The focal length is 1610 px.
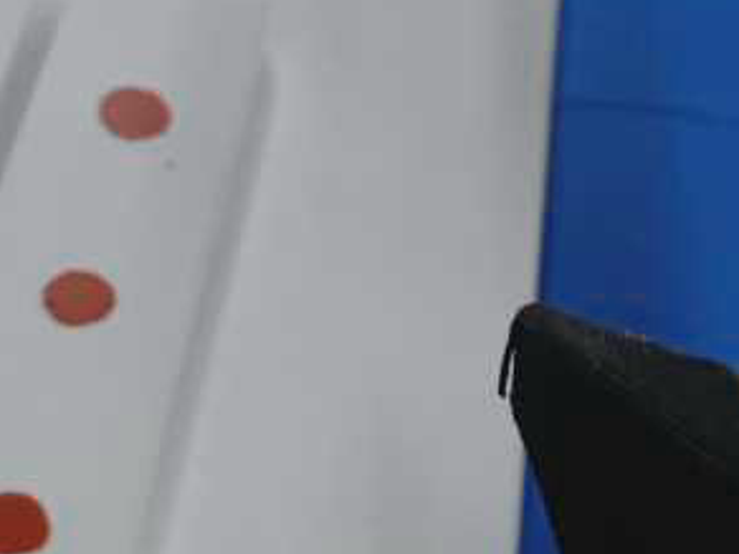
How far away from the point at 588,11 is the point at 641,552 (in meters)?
0.366

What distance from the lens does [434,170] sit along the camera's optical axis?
0.439 meters

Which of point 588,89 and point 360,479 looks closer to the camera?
point 360,479

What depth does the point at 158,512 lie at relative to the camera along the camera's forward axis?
0.358 meters

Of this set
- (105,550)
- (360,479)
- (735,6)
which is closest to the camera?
(105,550)

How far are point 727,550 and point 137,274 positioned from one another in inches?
11.09

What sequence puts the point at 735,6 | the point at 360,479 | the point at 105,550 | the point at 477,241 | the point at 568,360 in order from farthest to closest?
the point at 735,6
the point at 477,241
the point at 360,479
the point at 105,550
the point at 568,360

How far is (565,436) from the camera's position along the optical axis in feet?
0.485

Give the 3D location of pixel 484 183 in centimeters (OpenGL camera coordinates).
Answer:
(3.1, 2.5, -43.8)

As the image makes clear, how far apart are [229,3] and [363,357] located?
11.0 centimetres

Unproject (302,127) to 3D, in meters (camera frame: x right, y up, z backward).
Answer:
(-0.018, 0.041, -0.441)

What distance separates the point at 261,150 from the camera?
17.09 inches

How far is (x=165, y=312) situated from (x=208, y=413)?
0.027 meters

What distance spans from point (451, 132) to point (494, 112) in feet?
0.050

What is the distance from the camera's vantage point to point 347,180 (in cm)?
43.2

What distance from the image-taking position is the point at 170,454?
1.198ft

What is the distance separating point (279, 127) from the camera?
0.440 meters

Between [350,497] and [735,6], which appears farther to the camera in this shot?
[735,6]

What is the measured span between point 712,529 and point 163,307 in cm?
27.3

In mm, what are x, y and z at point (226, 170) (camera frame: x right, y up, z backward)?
(-36, 27, -405)

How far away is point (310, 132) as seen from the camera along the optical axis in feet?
1.444

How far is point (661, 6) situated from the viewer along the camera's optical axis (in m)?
0.495

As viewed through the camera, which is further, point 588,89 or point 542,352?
point 588,89
